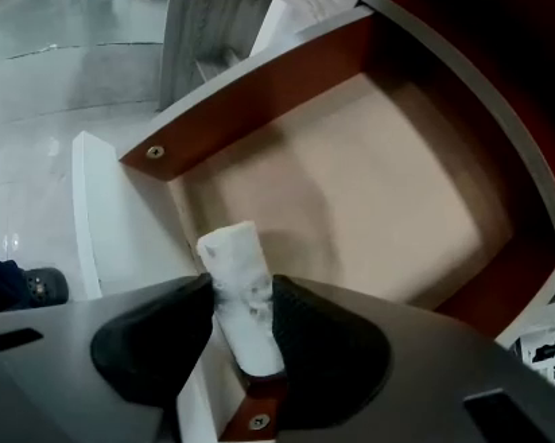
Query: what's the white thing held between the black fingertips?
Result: It's a small white oblong item with a crinkled, wrapped-looking surface, but I can't tell exactly what it is.
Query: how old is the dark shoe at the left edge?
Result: Can't tell its age from a photo.
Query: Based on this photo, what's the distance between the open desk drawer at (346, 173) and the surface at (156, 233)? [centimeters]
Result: 13.4 cm
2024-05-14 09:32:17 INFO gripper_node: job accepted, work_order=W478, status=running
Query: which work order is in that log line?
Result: W478
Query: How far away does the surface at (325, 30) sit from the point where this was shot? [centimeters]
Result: 8.5 cm
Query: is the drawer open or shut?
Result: The drawer is open, with its inside showing.
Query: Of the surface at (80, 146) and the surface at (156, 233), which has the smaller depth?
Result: the surface at (80, 146)
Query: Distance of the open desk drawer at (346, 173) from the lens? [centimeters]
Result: 13.6 cm
